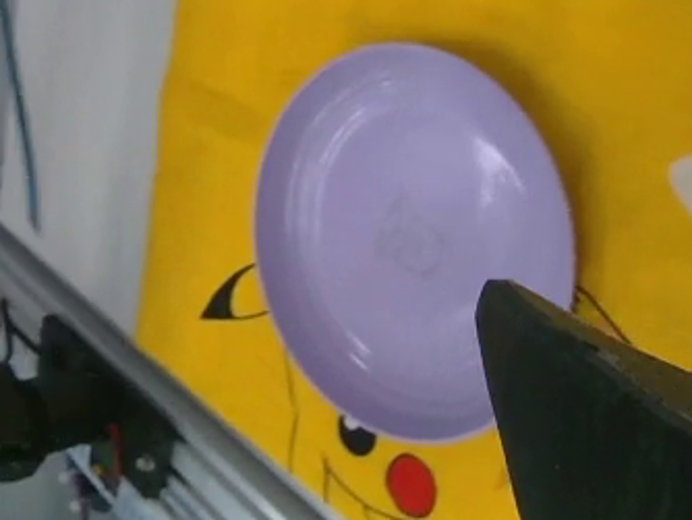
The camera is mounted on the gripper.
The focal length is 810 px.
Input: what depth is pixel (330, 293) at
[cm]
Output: Roughly 47.4 cm from the viewpoint.
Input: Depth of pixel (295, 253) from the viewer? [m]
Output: 0.479 m from the camera.
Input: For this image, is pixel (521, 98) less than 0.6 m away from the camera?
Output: yes
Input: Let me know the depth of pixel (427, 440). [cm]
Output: Pixel (427, 440) sits about 41.0 cm away.
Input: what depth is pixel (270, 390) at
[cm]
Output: Depth: 52.8 cm.
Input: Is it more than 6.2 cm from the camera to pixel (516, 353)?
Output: yes
